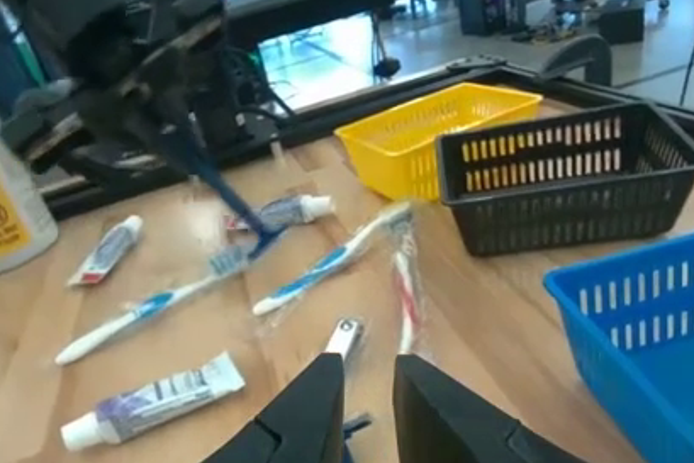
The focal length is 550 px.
If you covered the half of the photo that does show the white tube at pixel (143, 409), which half would stay visible, right or left?
=> right
Seen through the back of a slide of this image, which side holds the white tube, left or right?
=> right
